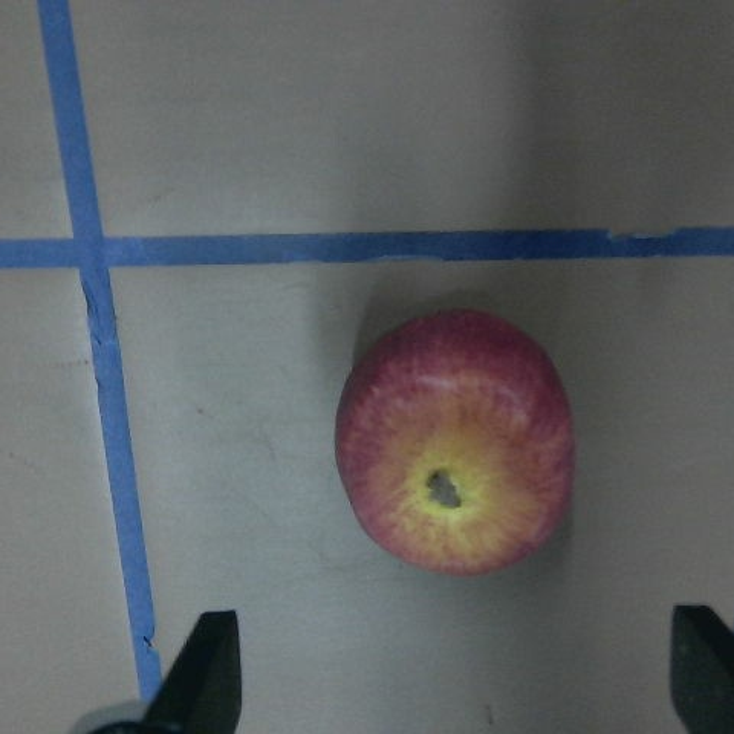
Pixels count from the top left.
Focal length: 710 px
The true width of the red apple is seven centimetres.
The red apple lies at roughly nineteen centimetres from the camera.
